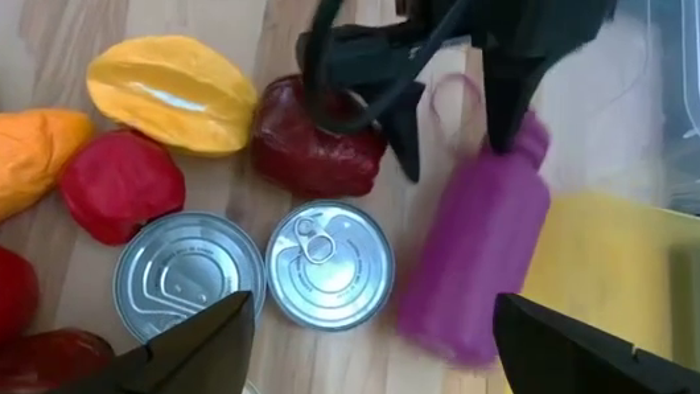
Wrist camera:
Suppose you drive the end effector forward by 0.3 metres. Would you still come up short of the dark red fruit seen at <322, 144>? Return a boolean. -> False
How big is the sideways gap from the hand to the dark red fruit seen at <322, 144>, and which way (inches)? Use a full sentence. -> To be in line with the dark red fruit seen at <322, 144>, the fingertips should slide 0.7 inches to the left.
